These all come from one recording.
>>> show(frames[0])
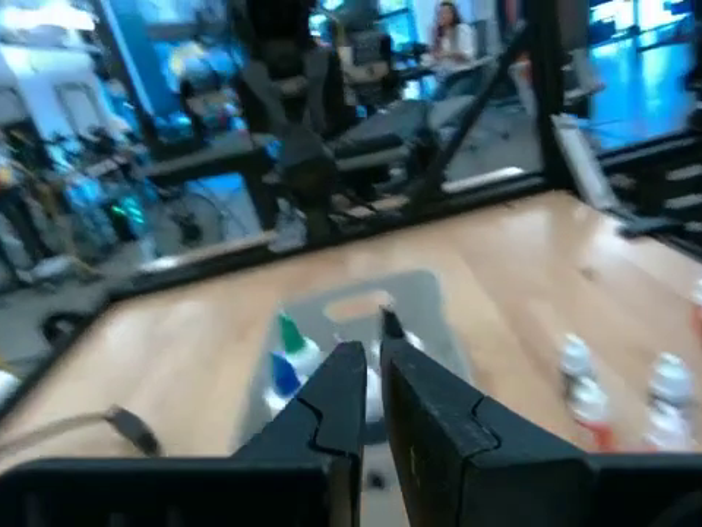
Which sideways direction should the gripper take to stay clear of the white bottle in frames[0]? left
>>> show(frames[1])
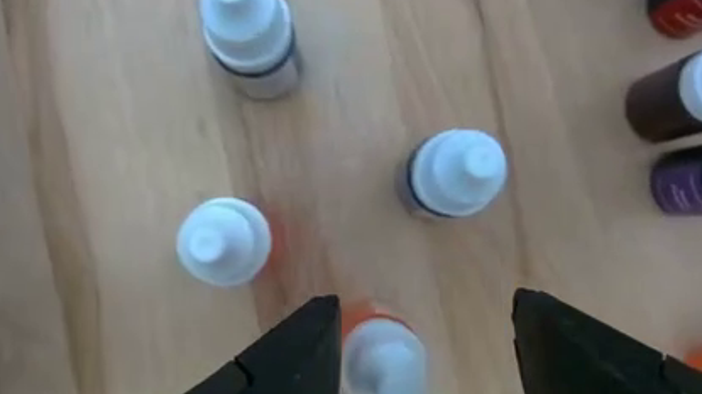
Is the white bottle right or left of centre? left
